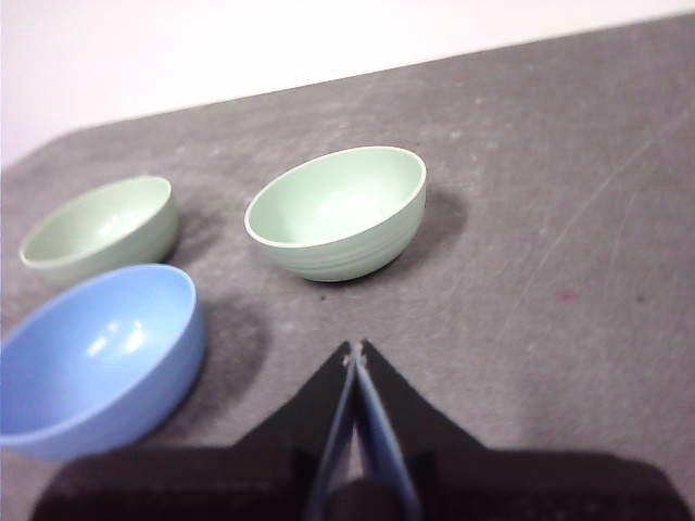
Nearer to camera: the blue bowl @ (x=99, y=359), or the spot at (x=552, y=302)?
the spot at (x=552, y=302)

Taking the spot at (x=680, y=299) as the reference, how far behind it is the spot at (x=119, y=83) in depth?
612mm

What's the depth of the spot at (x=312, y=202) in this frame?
423mm

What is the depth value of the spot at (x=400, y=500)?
80mm

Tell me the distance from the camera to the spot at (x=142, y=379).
253mm

